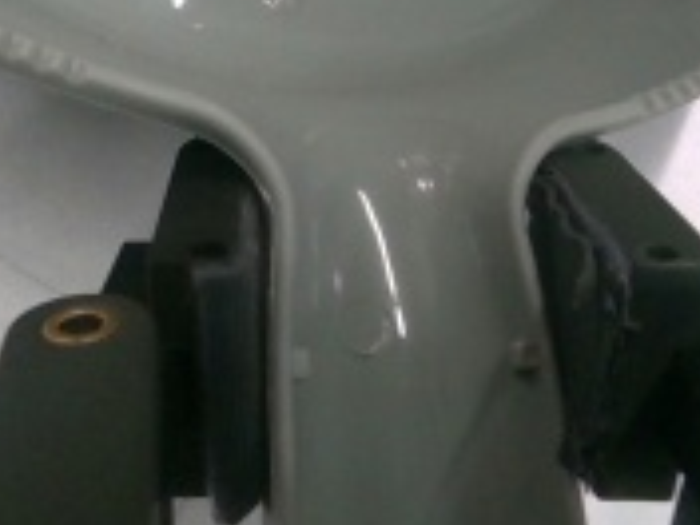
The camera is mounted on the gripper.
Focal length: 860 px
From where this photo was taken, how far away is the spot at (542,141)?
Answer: 99mm
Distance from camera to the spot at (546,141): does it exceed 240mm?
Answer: no
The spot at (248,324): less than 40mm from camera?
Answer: no
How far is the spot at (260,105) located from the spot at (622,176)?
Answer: 44mm
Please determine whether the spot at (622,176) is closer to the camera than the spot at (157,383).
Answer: no
